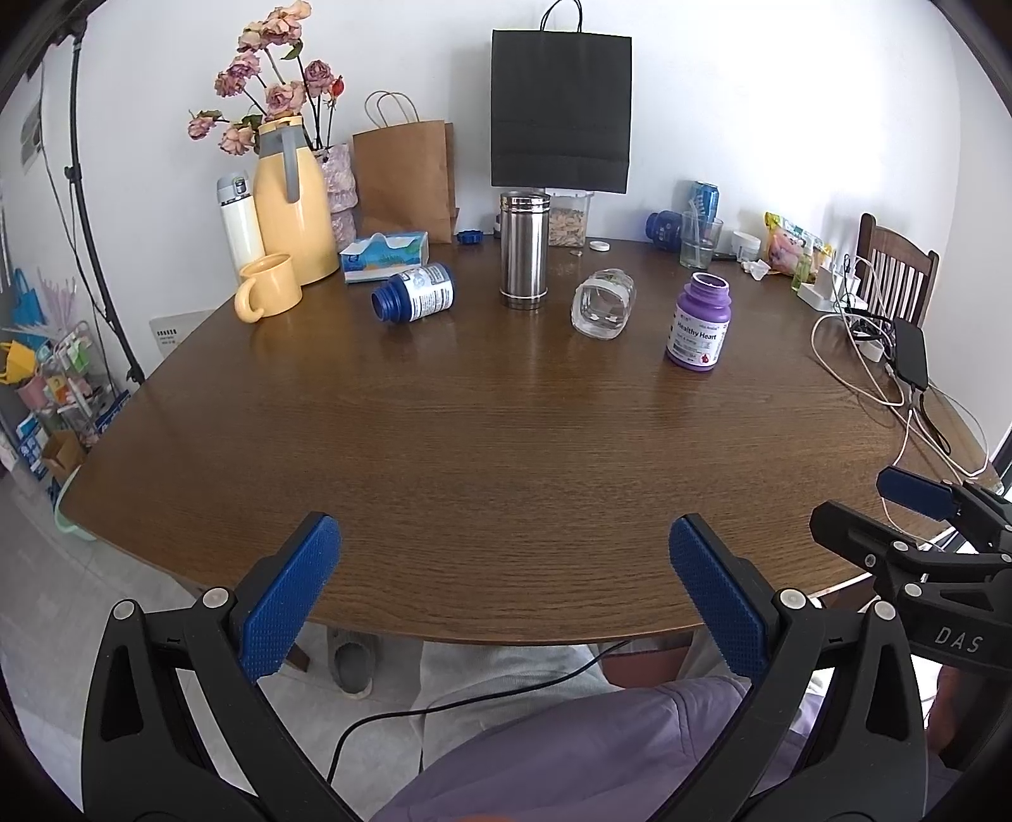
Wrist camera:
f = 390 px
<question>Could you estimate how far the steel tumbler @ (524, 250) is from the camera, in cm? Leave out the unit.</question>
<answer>45.2</answer>
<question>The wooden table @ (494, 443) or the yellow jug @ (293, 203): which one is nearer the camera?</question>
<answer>wooden table</answer>
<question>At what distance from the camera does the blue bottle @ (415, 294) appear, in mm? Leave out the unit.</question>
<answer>439</answer>
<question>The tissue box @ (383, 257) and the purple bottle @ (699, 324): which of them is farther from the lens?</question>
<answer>tissue box</answer>
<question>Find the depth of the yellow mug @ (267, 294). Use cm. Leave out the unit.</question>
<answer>49.4</answer>
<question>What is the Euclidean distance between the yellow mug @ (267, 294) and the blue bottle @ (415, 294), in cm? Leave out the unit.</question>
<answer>25.8</answer>
